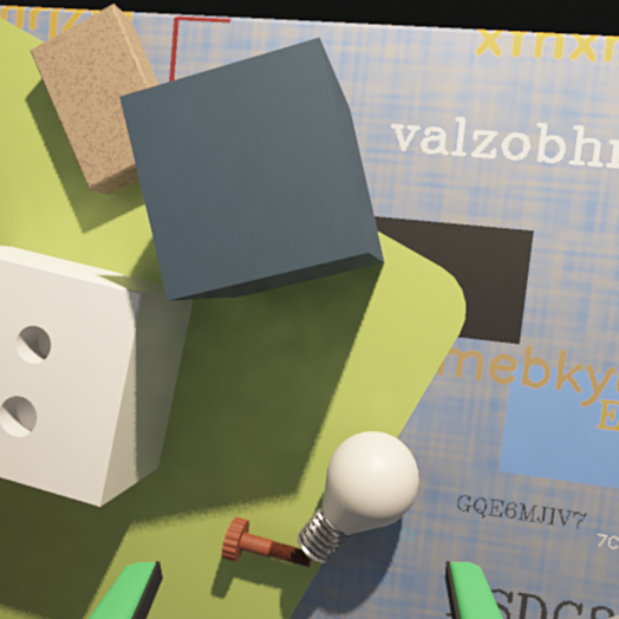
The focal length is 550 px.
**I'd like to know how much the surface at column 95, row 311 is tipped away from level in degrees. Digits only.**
0

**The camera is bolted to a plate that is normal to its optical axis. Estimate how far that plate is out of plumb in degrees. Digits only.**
78

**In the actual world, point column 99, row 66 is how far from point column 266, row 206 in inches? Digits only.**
3.9

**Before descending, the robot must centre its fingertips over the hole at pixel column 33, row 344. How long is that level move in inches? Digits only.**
4.1

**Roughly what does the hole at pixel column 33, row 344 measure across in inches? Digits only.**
0.5

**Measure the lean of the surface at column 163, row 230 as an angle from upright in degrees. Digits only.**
90

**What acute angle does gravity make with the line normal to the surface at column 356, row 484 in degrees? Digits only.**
18

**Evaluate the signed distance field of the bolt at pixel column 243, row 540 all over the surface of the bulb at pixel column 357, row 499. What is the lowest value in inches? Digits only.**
0.2

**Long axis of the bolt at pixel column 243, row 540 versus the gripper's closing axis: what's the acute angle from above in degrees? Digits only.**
12

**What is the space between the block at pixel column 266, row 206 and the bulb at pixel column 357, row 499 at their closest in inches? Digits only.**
2.1

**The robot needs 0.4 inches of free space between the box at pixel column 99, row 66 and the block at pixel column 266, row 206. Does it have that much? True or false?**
false

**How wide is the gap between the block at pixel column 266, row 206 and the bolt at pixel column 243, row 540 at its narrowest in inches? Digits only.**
3.1

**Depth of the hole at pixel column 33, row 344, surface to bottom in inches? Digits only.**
0.4

